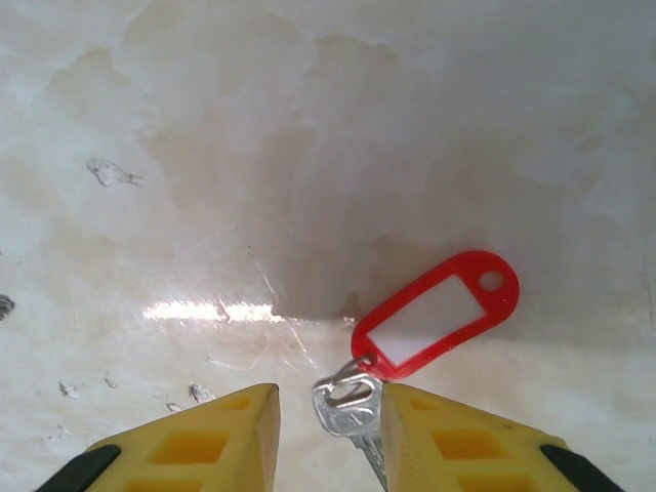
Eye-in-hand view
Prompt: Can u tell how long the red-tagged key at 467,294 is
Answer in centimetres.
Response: 4.9 centimeters

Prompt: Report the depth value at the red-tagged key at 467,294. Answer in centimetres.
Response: 10.7 centimeters

